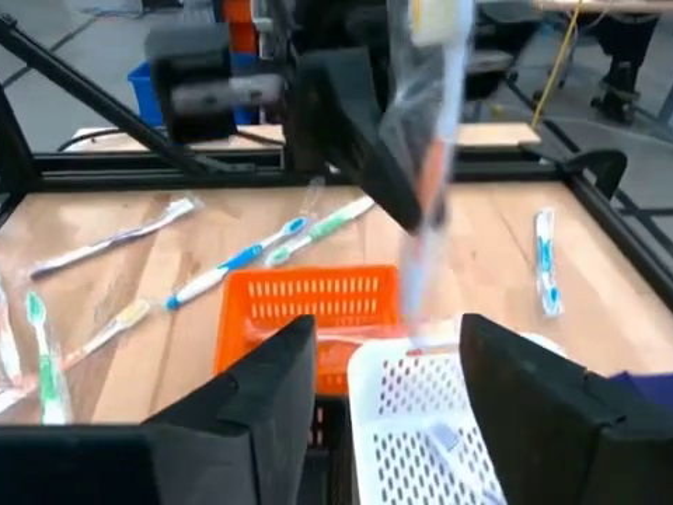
less depth (the surface at 126,199 vs the surface at 550,312) ... The surface at 550,312.
Euclidean distance the surface at 550,312 to the surface at 321,240 ... 25.1 centimetres.
farther of the surface at 225,272 and the surface at 628,382 ... The surface at 225,272.
depth to the surface at 321,240 ... 52.2 centimetres.
the surface at 630,117 depth estimate ... 270.2 centimetres.
camera-to-surface at 152,39 distance ... 16.9 centimetres.
